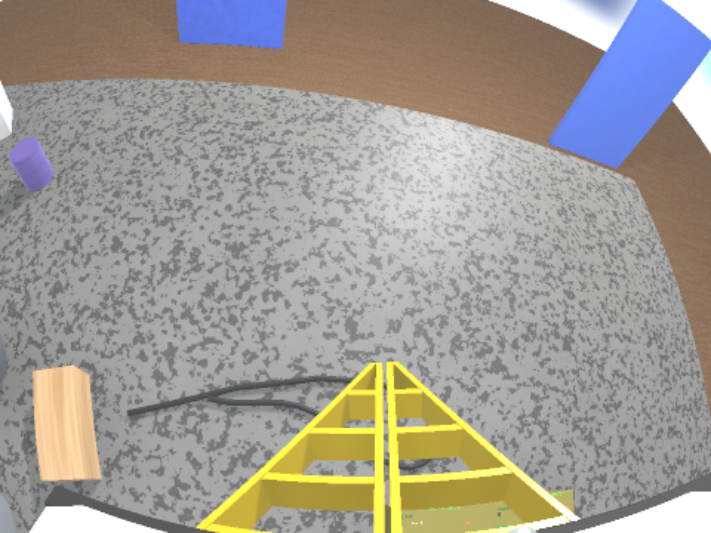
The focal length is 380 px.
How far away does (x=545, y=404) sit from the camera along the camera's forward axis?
22.5 centimetres

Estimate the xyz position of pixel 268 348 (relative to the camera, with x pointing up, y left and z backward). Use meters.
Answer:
(-0.049, 0.052, -0.218)

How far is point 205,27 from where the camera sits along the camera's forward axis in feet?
5.850

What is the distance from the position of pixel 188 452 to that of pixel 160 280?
4.37 inches

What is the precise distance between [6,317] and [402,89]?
2038 millimetres

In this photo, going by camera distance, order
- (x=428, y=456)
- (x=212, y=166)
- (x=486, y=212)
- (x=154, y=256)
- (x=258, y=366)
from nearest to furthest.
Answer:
(x=428, y=456) < (x=258, y=366) < (x=154, y=256) < (x=212, y=166) < (x=486, y=212)

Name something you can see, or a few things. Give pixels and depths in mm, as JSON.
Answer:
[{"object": "block", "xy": [64, 425], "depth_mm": 149}, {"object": "cylinder", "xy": [31, 163], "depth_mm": 221}]

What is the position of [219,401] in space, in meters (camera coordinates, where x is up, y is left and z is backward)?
(-0.076, 0.077, -0.193)

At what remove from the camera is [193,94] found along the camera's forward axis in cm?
32.8

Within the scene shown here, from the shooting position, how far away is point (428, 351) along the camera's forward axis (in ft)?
0.767

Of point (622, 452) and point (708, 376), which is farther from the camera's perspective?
point (708, 376)

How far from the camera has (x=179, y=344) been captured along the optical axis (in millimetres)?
208

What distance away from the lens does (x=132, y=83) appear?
1.072 feet

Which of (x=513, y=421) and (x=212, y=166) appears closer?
(x=513, y=421)

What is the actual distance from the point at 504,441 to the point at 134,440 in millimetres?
224

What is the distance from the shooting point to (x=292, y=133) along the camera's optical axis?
1.036 feet

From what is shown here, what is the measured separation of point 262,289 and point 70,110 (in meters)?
0.309

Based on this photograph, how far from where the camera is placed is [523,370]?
0.236 metres
